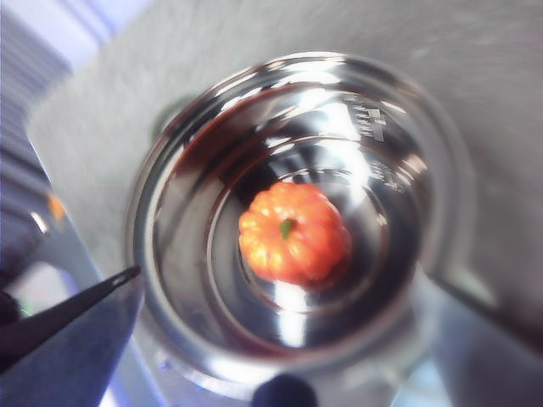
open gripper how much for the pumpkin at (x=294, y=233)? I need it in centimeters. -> 8.4 cm
